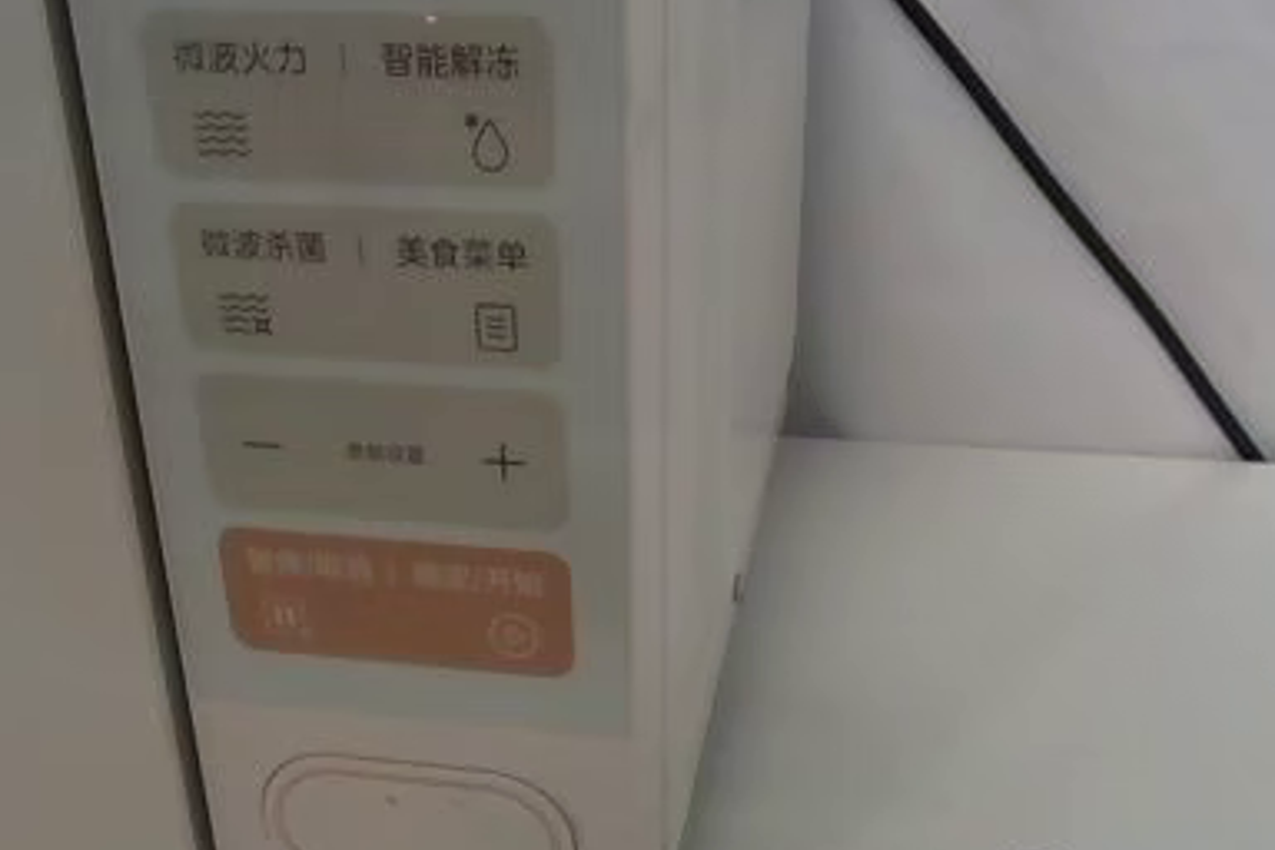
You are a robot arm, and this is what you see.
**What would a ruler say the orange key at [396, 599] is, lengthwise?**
5.8 centimetres

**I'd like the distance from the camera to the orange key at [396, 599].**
21.0 centimetres

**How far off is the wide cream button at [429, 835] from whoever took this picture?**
23.1 centimetres

